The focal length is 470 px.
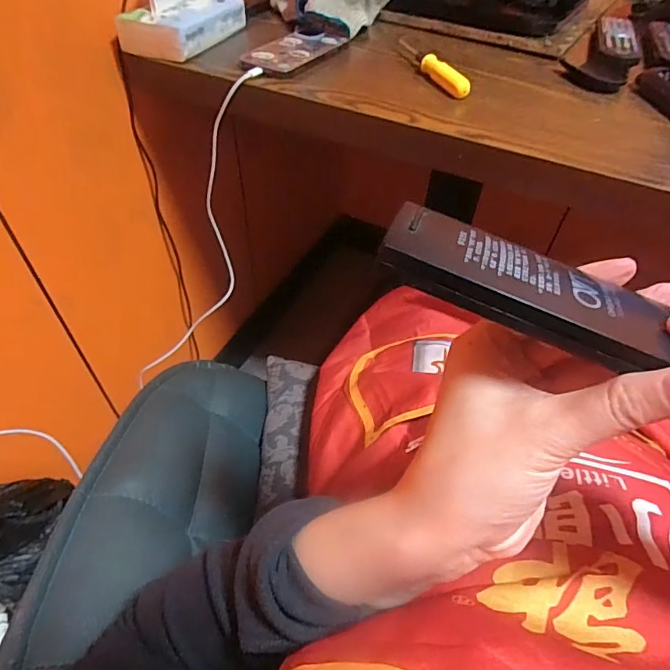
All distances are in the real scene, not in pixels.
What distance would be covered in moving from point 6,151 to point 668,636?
64.8 centimetres

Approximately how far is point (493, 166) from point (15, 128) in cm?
49.3

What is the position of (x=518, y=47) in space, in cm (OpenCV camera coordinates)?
(23.4, -36.8, 60.1)

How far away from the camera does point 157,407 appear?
0.426 metres

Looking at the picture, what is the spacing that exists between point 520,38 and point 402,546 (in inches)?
26.12

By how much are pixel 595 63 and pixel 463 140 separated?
26.4 cm

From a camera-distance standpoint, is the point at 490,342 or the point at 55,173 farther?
the point at 55,173

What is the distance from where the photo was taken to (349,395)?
0.451m

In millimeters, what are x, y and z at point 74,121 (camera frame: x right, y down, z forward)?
(-305, -250, 550)

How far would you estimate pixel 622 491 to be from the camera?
275mm

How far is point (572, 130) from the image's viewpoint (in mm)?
465

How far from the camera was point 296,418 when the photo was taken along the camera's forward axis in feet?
1.691

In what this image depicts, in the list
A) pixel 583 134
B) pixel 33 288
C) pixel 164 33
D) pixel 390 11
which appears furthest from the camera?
pixel 390 11

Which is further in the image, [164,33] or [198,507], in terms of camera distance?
[164,33]

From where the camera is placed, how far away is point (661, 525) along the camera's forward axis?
0.260 metres

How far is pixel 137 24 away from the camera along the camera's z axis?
0.518 m

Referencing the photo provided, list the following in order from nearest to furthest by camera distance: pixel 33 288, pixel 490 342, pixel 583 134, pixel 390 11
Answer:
pixel 490 342, pixel 583 134, pixel 33 288, pixel 390 11

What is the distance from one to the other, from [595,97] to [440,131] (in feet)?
0.653

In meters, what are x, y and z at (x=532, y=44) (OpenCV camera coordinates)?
(0.251, -0.370, 0.598)

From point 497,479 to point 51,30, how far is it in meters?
0.598

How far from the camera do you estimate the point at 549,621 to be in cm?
18.7

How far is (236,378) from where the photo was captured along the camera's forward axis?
21.39 inches

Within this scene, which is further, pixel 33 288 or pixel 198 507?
pixel 33 288
